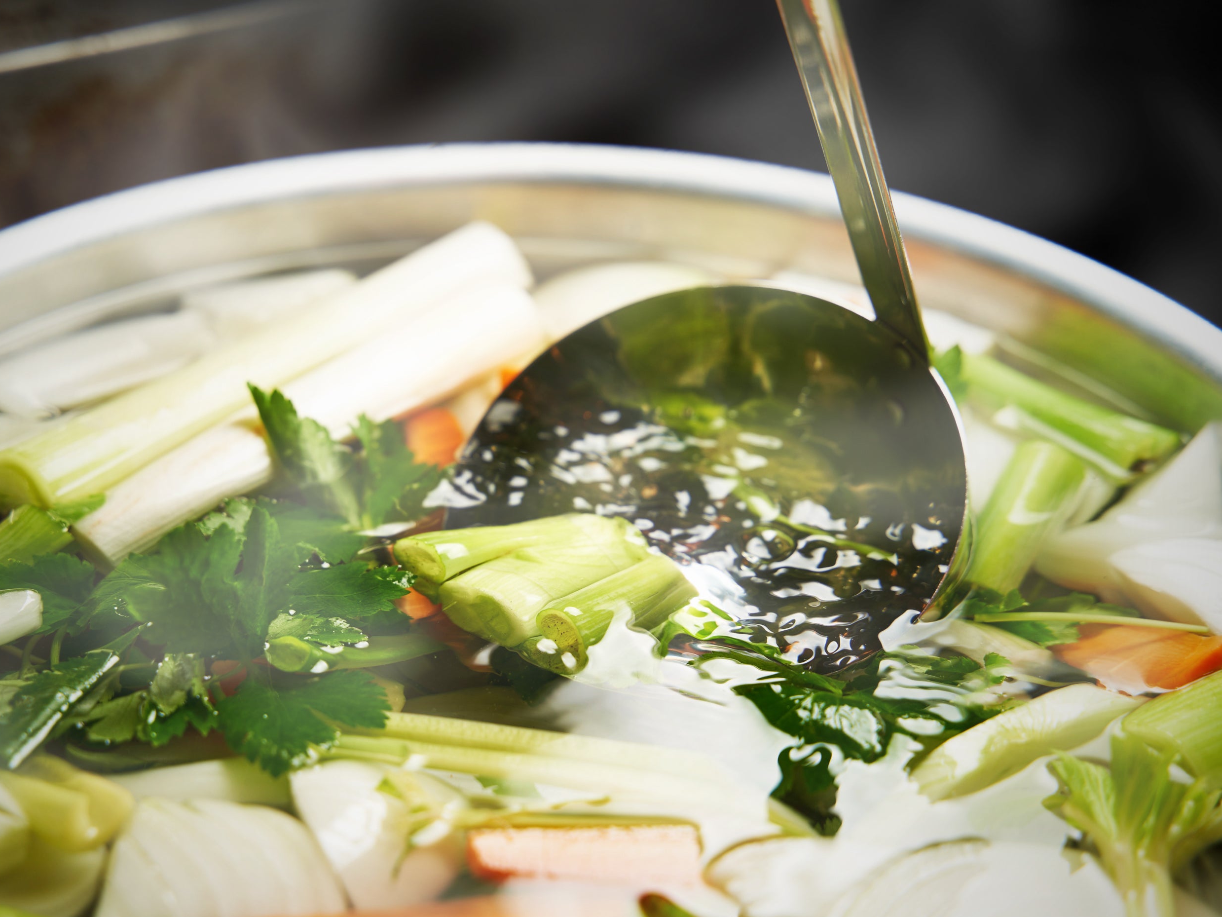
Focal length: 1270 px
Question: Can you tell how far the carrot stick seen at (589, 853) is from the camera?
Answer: 9.1 in.

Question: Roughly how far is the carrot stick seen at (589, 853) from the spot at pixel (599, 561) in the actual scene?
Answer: 2.8 in.

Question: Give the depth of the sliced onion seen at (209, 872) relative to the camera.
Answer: 8.8 in.

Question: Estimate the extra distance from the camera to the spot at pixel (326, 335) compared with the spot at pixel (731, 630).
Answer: 2.7 in.

